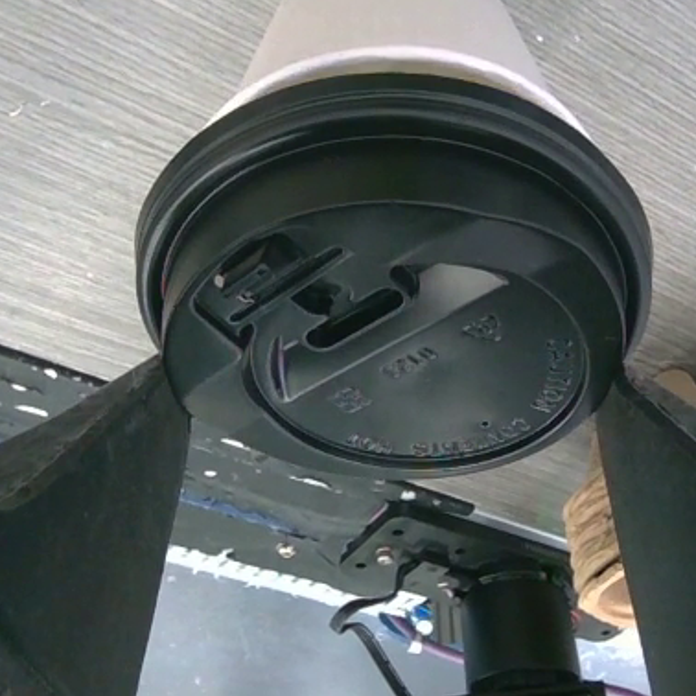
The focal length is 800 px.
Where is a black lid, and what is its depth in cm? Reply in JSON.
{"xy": [394, 255], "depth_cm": 11.4}
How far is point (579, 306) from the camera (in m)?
0.12
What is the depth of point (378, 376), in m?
0.13
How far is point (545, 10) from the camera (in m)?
0.24
